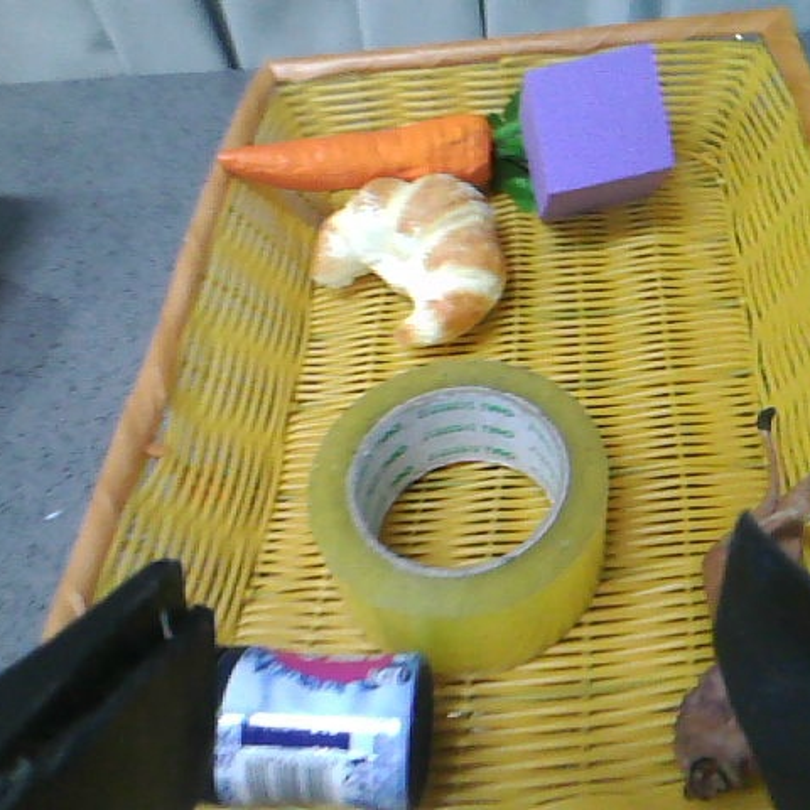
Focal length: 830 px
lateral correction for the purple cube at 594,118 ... 65 mm right
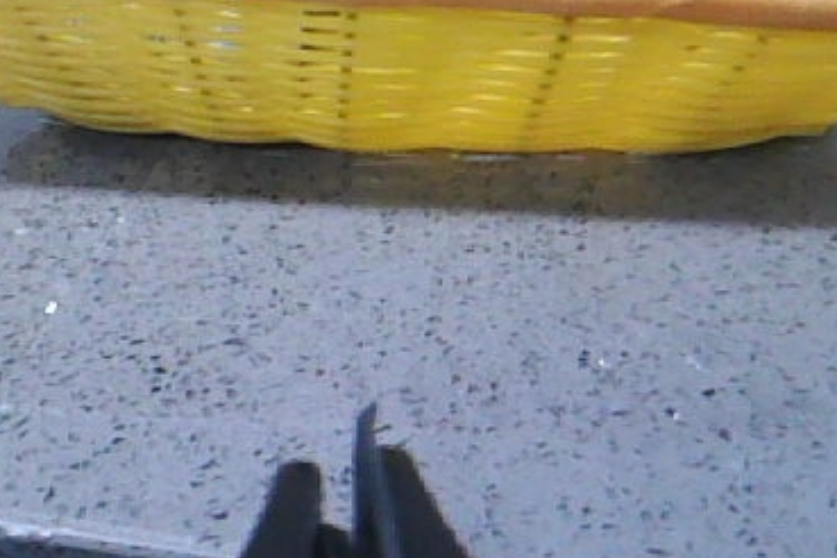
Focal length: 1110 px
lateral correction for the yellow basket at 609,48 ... 57 mm right
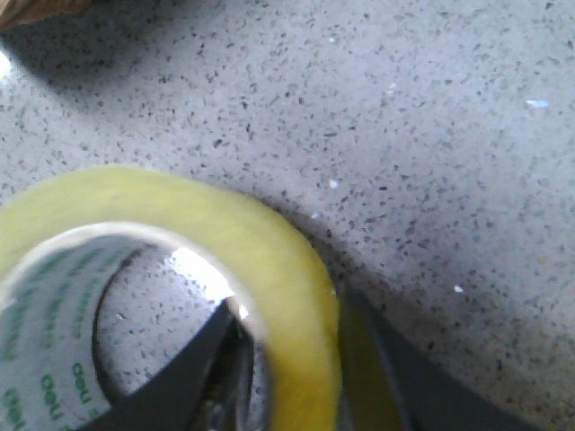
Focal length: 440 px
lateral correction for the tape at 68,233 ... 61 mm left
